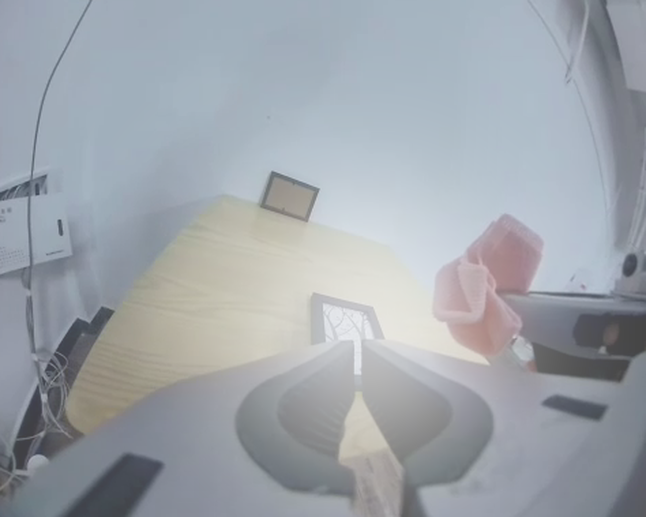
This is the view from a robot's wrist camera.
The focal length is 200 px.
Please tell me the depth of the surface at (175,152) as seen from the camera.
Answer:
about 48.4 cm
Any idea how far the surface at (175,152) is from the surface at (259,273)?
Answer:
about 46.9 cm
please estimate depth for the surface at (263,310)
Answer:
about 28.2 cm
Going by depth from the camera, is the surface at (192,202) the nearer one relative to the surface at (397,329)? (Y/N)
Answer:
N
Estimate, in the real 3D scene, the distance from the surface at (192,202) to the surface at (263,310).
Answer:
about 48.2 cm
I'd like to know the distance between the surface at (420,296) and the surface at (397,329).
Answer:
about 18.5 cm
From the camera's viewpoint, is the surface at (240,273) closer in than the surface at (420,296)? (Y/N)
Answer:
Y
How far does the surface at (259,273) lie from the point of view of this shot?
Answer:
about 34.6 cm
